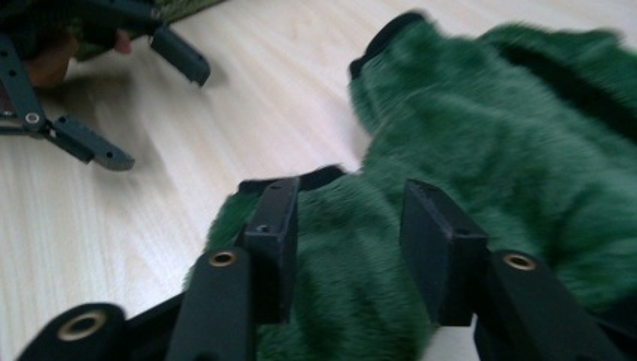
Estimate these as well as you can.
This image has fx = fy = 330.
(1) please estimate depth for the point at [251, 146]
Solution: 207 millimetres.
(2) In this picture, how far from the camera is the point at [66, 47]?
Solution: 219 millimetres.
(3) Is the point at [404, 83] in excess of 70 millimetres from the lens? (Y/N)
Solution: Y.
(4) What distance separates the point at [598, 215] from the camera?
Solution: 114 millimetres.
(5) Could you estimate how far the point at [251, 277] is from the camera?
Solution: 62 millimetres.
